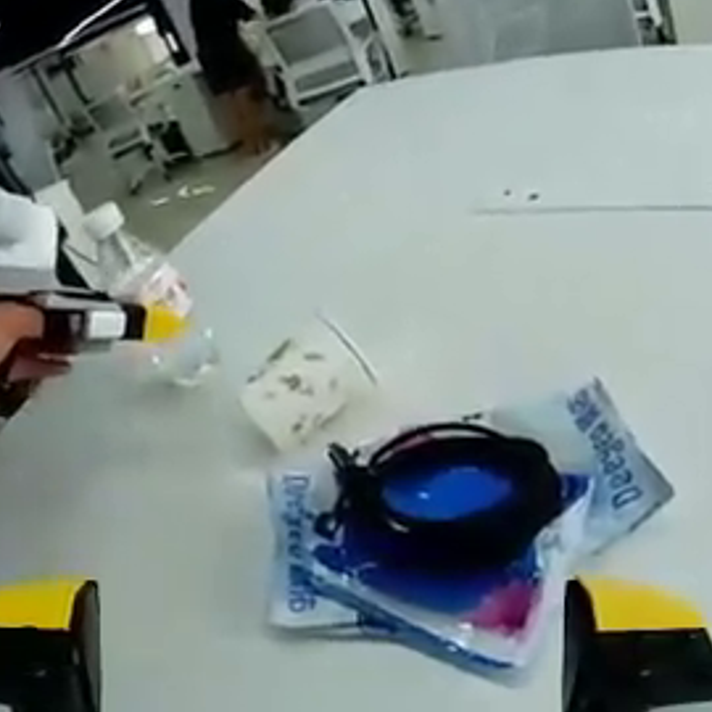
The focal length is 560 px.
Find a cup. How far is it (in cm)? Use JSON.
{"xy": [307, 386], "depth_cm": 36.3}
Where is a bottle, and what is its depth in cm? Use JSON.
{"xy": [159, 294], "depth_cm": 45.0}
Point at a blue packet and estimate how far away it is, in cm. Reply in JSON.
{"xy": [592, 444], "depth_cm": 27.7}
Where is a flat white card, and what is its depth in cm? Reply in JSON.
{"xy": [618, 196], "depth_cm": 47.5}
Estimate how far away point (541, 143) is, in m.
0.624
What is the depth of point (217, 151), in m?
4.470
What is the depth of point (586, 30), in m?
0.931
